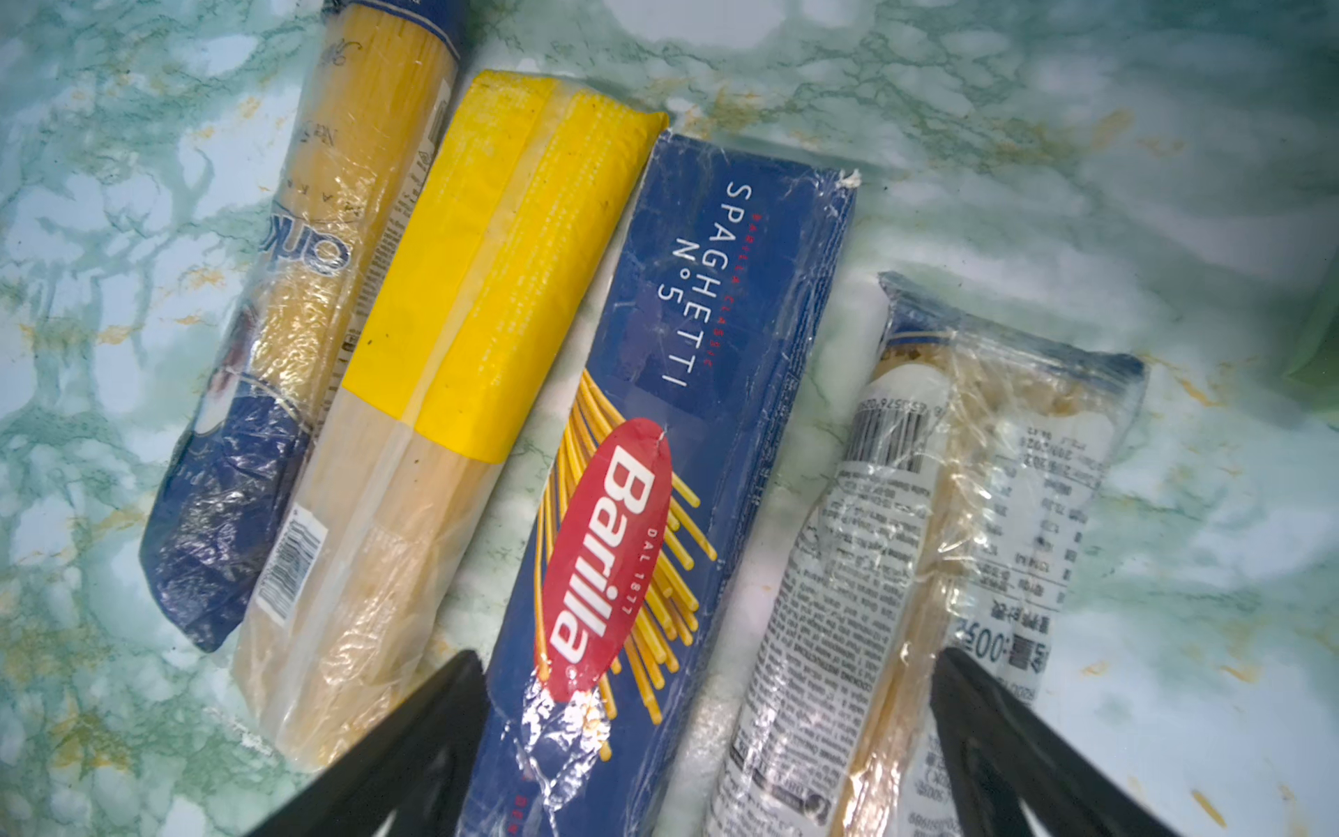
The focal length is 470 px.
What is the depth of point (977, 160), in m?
0.179
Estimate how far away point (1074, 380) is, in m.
0.137
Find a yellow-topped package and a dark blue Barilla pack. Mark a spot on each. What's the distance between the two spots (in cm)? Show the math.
Yellow-topped package: pixel (546, 149), depth ≈ 18.4 cm
Dark blue Barilla pack: pixel (722, 280), depth ≈ 15.5 cm
Offset in the image plane ≈ 8.8 cm
Depth offset = 18.4 - 15.5 = 2.9 cm
Total distance = √(offset in the image plane² + depth offset²) = √(8.8² + 2.9²) = 9.3 cm
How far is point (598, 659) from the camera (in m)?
0.142
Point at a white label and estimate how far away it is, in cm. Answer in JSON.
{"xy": [858, 545], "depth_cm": 13.9}
